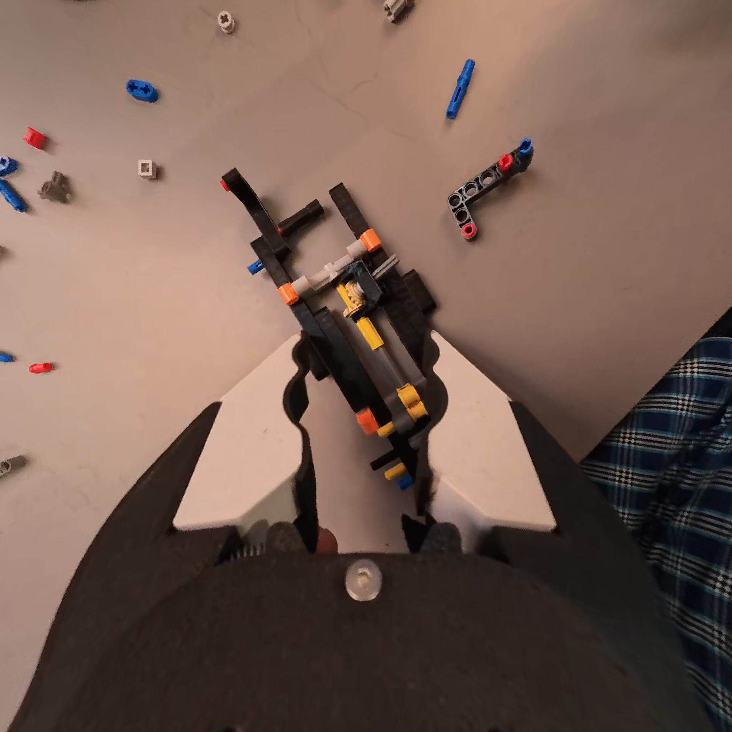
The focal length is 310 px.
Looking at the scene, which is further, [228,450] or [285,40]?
[285,40]

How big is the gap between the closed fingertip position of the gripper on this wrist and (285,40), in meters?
0.157

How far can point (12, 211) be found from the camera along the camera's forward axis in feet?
0.595

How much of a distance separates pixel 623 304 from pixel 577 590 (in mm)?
150

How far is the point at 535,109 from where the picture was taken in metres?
0.147

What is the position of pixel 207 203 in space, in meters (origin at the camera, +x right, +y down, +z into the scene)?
(-0.087, -0.090, 0.169)

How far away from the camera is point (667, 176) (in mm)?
143

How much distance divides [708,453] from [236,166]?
0.273 meters

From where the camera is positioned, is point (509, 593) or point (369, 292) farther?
point (369, 292)

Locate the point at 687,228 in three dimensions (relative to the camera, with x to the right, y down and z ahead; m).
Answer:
(0.151, -0.064, 0.144)

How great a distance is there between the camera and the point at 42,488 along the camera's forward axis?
19.4 centimetres

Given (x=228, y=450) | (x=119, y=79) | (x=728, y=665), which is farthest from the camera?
(x=119, y=79)

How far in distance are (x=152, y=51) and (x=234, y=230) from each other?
0.104 metres

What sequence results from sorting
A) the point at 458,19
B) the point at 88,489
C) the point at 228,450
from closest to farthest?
1. the point at 228,450
2. the point at 458,19
3. the point at 88,489

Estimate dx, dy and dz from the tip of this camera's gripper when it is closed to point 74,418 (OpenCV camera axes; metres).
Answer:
(-0.178, 0.047, 0.036)

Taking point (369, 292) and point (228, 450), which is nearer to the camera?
point (228, 450)

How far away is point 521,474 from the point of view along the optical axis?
0.070 m

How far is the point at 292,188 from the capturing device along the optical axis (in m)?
0.163

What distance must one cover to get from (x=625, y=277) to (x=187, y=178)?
23.3 centimetres

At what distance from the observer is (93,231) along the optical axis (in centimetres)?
17.7

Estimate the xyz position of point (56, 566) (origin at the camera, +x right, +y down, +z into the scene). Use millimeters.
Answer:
(-199, 129, 197)

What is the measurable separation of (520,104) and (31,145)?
10.34 inches

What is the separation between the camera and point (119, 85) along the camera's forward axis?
0.554ft

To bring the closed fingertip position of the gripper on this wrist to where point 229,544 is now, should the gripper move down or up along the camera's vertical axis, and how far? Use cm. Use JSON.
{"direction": "down", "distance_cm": 5.0}

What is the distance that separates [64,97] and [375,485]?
0.279 metres

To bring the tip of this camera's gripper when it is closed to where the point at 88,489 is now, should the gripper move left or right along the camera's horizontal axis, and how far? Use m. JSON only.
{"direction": "left", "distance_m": 0.172}

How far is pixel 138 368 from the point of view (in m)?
0.181
